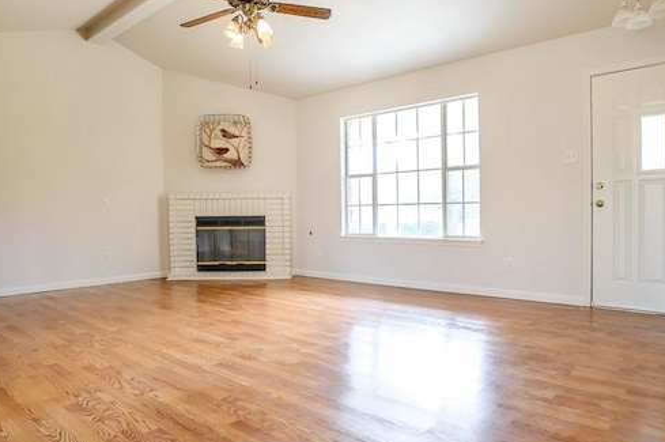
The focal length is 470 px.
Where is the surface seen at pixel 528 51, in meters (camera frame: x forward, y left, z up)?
(4.49, -1.91, 1.66)

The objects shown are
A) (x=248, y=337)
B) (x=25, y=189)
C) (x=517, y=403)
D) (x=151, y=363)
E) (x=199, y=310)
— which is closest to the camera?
(x=517, y=403)

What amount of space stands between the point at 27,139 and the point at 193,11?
2.47 metres

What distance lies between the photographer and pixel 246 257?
6.33 meters

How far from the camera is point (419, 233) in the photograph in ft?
18.1

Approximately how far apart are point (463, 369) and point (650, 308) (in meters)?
2.32

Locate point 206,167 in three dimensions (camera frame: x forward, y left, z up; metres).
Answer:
(6.45, 1.75, 0.74)

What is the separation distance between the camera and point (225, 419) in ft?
6.93

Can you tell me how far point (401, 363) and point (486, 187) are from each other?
2658 mm

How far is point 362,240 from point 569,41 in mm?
3137

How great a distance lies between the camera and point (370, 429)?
2015 mm

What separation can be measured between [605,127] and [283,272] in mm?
4095

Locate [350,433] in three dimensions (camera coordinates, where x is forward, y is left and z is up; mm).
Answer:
(1980, -73, -872)

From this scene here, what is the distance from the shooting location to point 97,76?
5683 millimetres

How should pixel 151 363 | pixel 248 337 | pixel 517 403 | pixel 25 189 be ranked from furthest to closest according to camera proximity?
pixel 25 189, pixel 248 337, pixel 151 363, pixel 517 403

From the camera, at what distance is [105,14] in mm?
4916

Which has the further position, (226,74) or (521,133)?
(226,74)

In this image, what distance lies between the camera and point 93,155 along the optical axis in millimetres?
5699

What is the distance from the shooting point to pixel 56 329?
3.71 meters

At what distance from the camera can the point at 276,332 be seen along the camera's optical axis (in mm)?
3559

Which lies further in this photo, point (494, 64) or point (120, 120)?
point (120, 120)

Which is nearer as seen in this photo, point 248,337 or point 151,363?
point 151,363

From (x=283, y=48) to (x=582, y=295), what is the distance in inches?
154
